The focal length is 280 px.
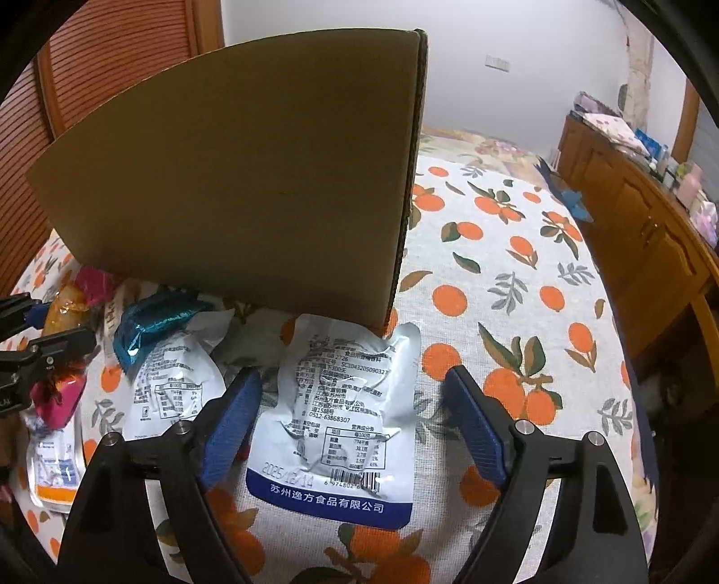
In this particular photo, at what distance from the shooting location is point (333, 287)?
115mm

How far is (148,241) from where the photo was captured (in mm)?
116

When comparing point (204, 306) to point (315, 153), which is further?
point (204, 306)

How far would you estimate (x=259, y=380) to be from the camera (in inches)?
4.32

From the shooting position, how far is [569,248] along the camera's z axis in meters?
0.171

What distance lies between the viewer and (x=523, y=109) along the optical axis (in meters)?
1.301

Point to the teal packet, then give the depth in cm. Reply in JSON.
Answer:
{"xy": [148, 324], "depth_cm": 11.0}

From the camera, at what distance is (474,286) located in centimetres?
15.1

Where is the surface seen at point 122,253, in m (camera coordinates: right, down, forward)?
(-0.151, -0.029, 0.133)

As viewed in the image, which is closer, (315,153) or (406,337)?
(315,153)

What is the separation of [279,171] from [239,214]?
2.7cm

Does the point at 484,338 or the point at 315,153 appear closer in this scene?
the point at 315,153

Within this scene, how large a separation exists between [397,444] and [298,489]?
0.141ft

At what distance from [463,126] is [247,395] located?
210.2cm

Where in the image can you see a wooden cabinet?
[638,216]

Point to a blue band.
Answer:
[330,504]

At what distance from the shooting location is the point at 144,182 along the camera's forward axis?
0.082 meters

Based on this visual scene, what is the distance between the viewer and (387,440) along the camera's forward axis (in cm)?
9.3

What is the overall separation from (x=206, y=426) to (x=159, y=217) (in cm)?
9.1

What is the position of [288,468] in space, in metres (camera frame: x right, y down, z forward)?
(-0.025, 0.067, 0.092)
